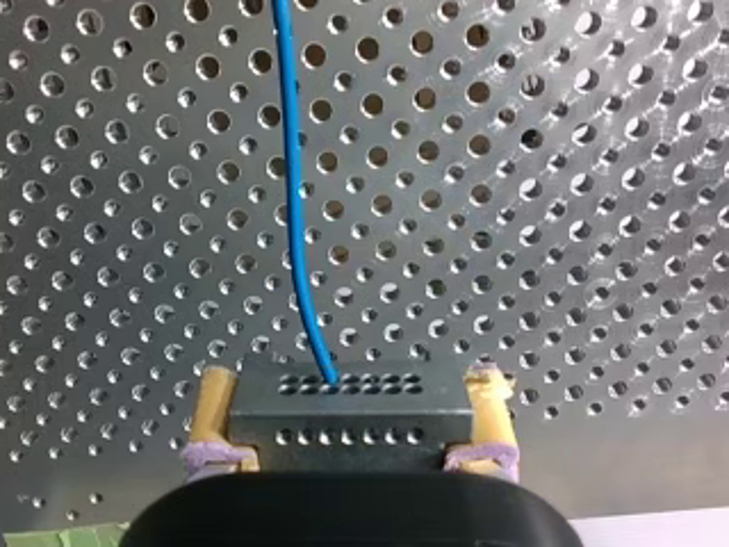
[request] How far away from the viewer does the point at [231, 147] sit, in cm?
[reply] The point at [231, 147] sits about 26.7cm away.
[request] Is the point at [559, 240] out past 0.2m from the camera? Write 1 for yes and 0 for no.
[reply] 1
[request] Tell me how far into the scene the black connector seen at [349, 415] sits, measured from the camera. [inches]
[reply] Roughly 4.4in.
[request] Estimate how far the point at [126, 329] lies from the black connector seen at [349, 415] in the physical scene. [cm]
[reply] Around 21.2cm.
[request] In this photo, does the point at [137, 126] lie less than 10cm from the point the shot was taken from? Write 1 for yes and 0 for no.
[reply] 0
